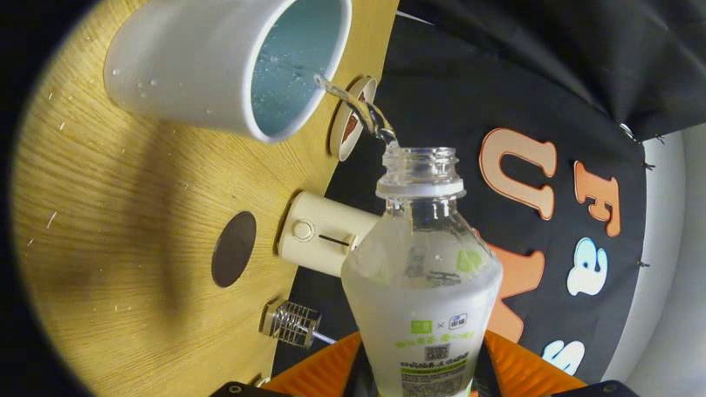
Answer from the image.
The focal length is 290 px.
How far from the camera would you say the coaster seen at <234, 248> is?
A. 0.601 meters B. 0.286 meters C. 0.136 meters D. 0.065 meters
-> B
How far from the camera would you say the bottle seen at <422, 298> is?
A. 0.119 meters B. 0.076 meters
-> B
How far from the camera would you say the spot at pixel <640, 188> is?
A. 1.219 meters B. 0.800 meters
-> B
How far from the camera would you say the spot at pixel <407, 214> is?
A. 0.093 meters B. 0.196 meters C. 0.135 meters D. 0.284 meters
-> A
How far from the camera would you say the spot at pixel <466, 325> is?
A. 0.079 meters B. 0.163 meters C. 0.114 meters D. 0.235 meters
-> A
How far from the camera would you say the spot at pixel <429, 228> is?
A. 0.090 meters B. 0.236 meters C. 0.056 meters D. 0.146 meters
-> A
